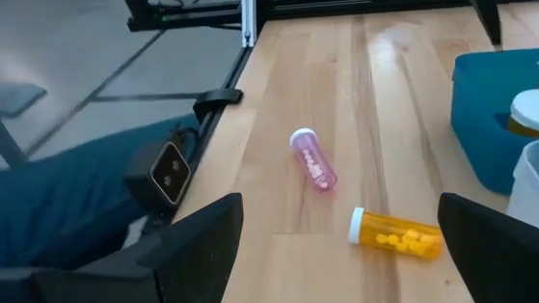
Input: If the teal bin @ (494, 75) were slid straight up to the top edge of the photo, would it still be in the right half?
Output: Yes
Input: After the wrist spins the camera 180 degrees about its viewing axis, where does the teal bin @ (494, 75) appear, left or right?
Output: Left
